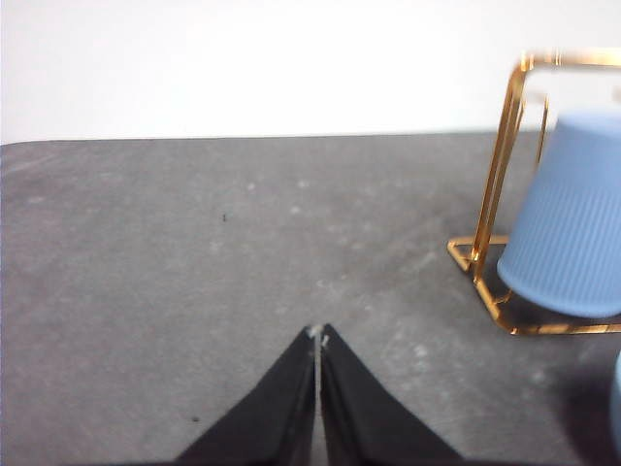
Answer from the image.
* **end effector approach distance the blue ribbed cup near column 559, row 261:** 14.3cm
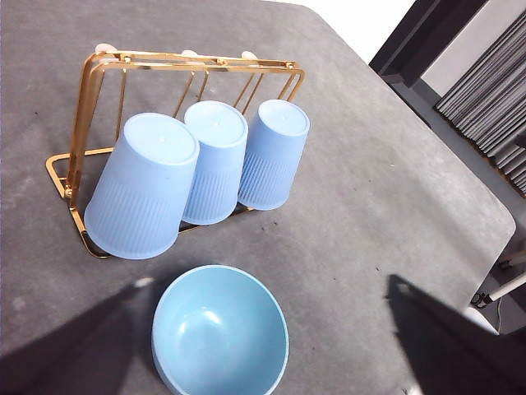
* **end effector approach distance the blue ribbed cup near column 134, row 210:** 16.4cm
